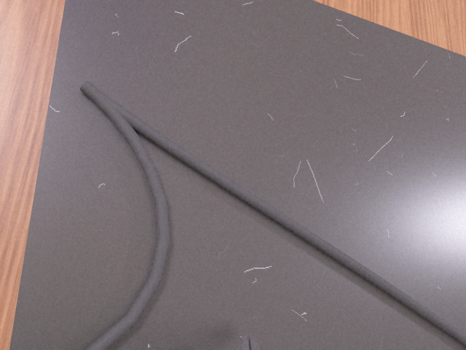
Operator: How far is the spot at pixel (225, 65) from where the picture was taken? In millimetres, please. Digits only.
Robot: 167
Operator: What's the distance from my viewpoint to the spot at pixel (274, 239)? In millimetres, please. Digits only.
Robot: 158
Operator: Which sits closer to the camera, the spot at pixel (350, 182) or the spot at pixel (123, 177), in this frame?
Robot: spot at pixel (123, 177)
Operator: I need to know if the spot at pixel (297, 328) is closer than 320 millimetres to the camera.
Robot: yep
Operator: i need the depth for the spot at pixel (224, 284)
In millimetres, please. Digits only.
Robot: 144
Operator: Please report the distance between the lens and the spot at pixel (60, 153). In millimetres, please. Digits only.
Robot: 128
